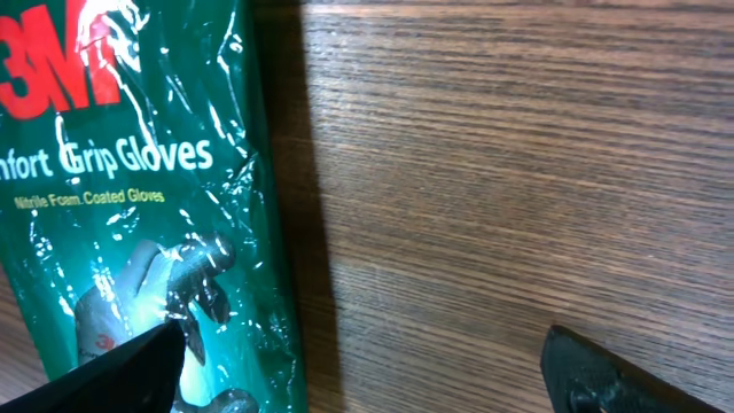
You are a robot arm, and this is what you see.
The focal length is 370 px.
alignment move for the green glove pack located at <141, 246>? 7.3 centimeters left, 0.9 centimeters up
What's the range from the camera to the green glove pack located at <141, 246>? 12.1 centimeters
